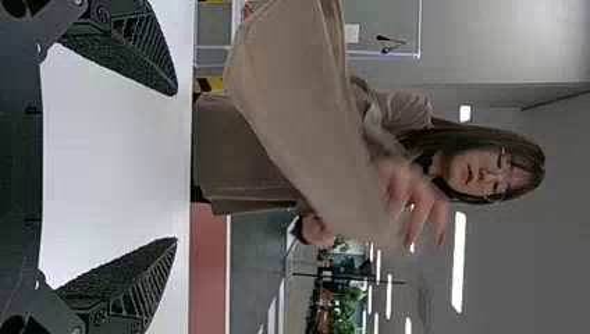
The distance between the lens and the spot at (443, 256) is 4.402 m.
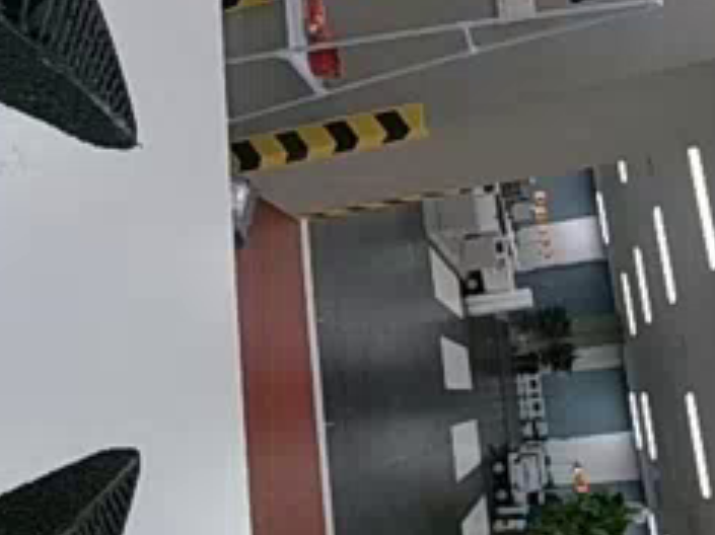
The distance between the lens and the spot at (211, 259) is 0.670 m.
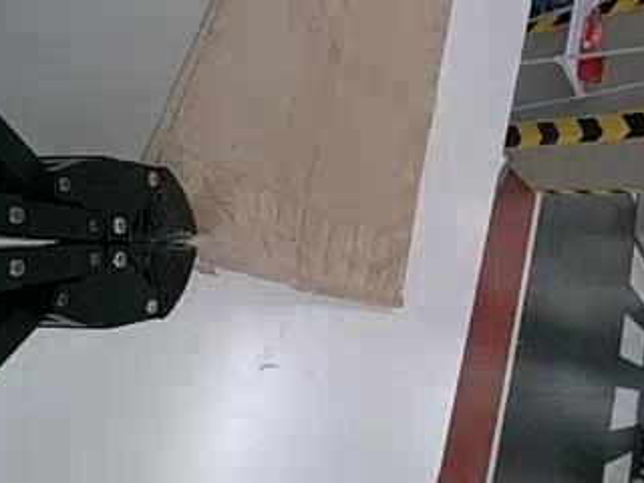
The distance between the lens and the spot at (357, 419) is 0.418 m.
